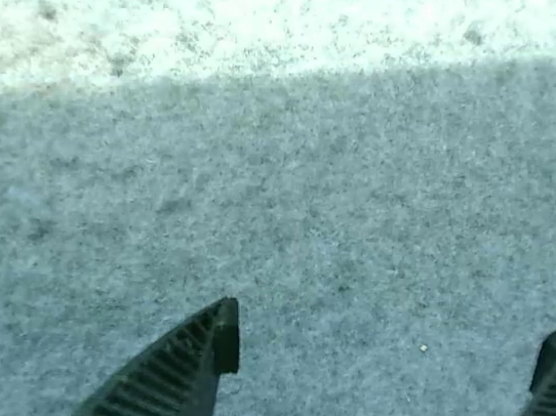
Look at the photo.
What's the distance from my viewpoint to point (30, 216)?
0.154 m
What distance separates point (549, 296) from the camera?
0.167 m
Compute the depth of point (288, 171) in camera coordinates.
0.169 m
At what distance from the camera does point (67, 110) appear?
0.167 m
